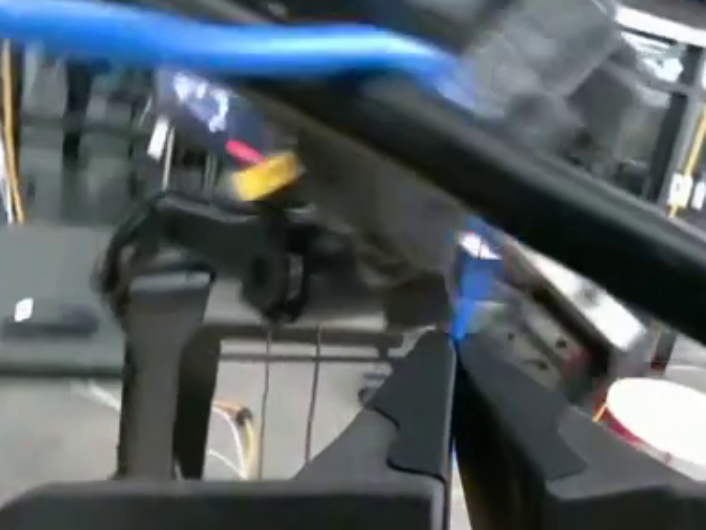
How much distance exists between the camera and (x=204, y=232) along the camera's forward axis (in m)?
0.404

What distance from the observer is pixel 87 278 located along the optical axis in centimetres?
110.9

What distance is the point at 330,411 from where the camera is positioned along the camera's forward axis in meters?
2.546

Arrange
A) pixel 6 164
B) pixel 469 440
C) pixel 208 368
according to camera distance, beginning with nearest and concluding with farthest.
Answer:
pixel 469 440
pixel 208 368
pixel 6 164

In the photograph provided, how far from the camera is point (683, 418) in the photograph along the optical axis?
155.5 centimetres

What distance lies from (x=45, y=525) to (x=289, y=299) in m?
0.257

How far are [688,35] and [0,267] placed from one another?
4.313 metres

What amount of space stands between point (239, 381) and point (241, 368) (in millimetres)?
117

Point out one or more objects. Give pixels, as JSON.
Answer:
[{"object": "blue strand", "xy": [129, 32]}]

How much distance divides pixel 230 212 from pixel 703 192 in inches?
189.60

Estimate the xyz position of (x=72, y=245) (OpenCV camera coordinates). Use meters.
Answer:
(-0.568, -0.040, 1.249)

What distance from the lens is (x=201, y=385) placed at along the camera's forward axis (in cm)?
95.3

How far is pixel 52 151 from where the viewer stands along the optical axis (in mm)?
3277

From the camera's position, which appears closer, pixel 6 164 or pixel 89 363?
pixel 89 363

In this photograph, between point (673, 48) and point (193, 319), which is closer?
point (193, 319)

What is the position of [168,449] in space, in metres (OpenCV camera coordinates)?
(-0.172, 0.174, 0.573)

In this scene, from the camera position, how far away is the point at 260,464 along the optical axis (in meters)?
2.153

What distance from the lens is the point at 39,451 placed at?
2.020 meters
